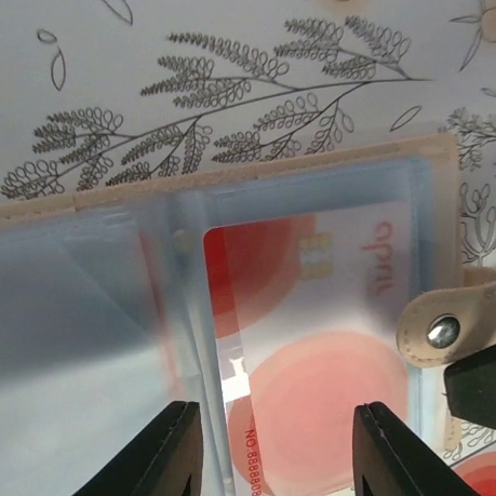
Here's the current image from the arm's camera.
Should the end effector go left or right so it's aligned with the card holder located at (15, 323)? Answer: left
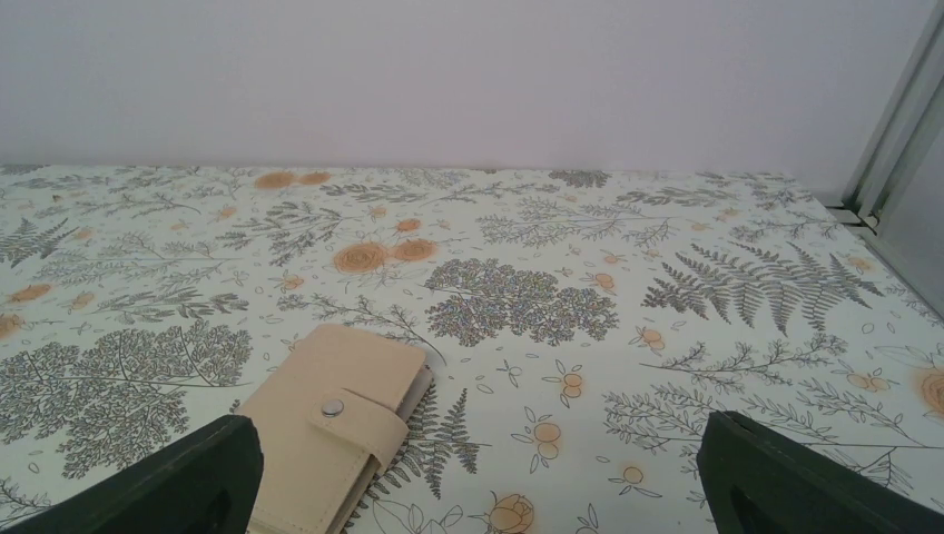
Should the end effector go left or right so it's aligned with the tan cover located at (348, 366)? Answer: left
